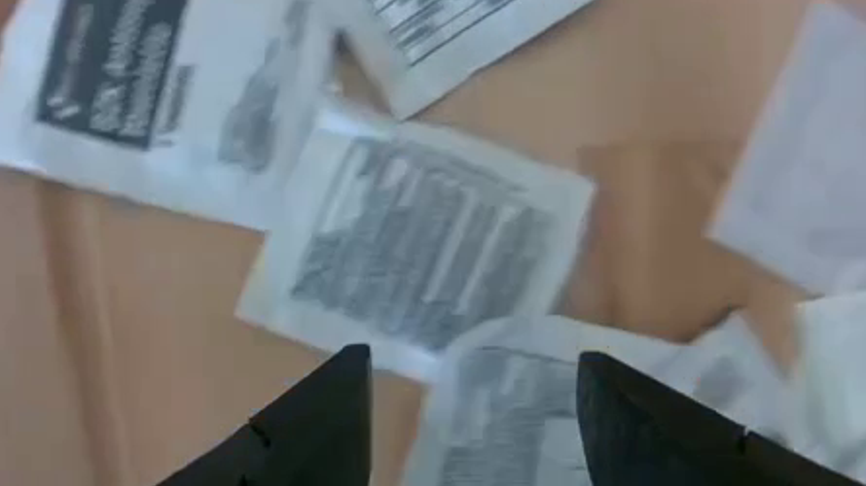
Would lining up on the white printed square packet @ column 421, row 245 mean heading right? No.
